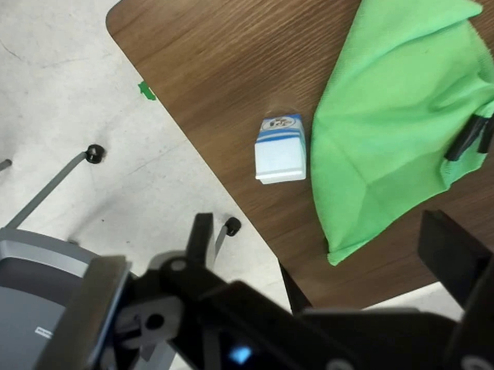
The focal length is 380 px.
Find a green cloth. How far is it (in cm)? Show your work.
Location: (404, 107)
Edge pixels: (320, 99), (481, 165)
Size in the image = sqrt((481 - 320)^2 + (165 - 99)^2) = 174 px
True size ≈ 16.2 cm
Distance = focal length * true size / size in the image = 380 * 16.2 / 174 = 35.4 cm
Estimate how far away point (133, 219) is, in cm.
128.9
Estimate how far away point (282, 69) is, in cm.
36.3
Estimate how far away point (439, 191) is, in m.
0.38
